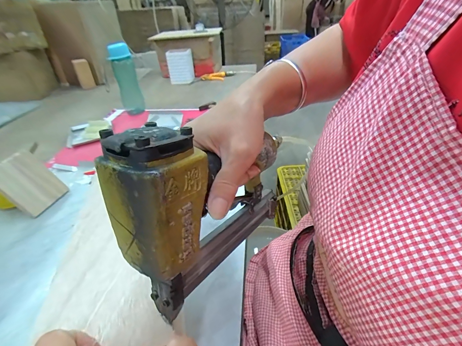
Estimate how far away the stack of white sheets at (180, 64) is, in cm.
127.4
